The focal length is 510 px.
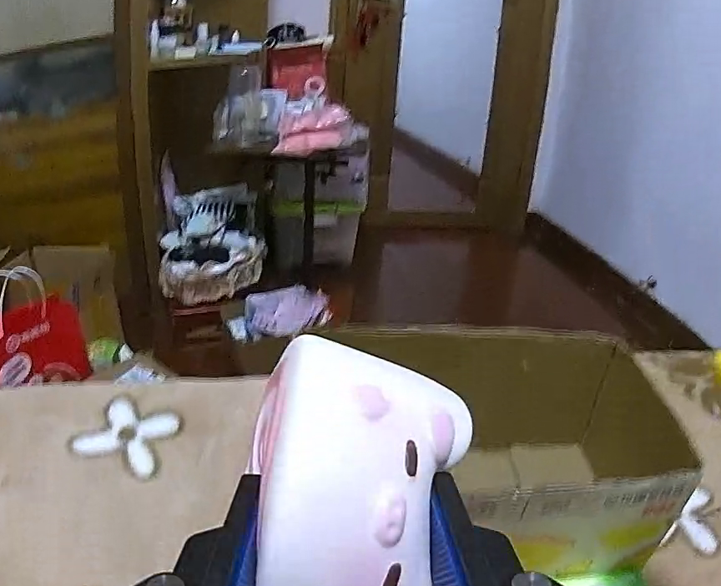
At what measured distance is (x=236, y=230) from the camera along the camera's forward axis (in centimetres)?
137.0

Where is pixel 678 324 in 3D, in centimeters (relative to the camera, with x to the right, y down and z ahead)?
(102.8, 7.1, 144.0)

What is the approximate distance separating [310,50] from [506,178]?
3.352 feet

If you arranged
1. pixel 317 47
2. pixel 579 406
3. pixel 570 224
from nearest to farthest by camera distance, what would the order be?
pixel 579 406
pixel 317 47
pixel 570 224

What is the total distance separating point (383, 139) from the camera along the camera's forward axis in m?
1.95

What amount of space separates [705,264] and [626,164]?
500mm

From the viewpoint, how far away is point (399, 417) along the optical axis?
108 millimetres

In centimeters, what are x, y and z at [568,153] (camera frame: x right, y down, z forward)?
(86.7, -60.4, 198.8)

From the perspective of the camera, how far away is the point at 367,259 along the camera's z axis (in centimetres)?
185.5

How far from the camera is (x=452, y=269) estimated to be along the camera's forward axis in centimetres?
186.1

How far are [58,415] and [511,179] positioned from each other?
81.67 inches

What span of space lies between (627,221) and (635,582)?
5.558 ft

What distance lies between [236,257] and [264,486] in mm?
1222

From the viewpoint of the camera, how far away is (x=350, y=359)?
118 mm

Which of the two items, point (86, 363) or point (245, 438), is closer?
point (245, 438)

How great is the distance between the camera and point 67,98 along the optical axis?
3.710 feet

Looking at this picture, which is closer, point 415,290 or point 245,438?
point 245,438

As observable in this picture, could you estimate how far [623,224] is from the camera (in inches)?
67.27

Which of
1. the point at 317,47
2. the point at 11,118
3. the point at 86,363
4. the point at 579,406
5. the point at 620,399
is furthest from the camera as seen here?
the point at 317,47

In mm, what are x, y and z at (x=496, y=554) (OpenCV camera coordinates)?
(25, 46, 81)

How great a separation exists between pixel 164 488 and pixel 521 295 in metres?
1.57

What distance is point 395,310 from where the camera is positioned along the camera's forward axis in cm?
155.2

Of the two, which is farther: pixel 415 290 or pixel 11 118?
pixel 415 290
